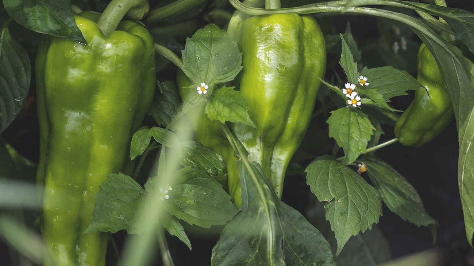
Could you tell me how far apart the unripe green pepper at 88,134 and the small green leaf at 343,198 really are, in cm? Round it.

13

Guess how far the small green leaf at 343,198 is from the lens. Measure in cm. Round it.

33

